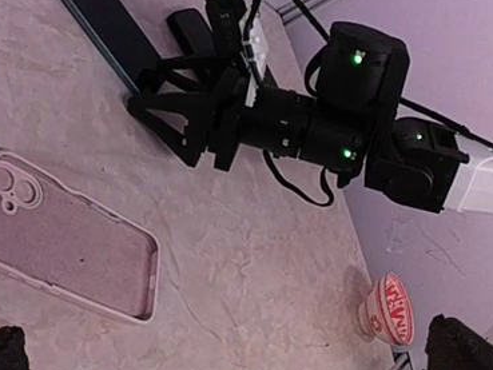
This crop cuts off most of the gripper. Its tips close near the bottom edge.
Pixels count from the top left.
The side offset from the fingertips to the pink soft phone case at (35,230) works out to 120 mm left.
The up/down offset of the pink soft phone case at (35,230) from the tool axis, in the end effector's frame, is 100 mm down.
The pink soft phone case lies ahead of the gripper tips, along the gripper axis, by 161 mm.
